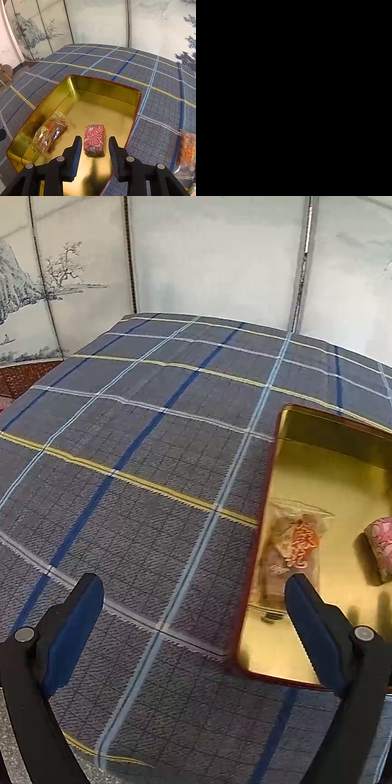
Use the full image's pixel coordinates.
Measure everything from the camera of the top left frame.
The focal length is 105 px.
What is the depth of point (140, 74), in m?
0.293
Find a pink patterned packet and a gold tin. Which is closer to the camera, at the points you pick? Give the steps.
Pink patterned packet: pixel (94, 140), depth ≈ 16.0 cm
Gold tin: pixel (107, 92), depth ≈ 23.4 cm
Depths: 16.0 < 23.4
Closer: pink patterned packet
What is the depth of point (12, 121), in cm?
24.2
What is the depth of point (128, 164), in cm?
6.8
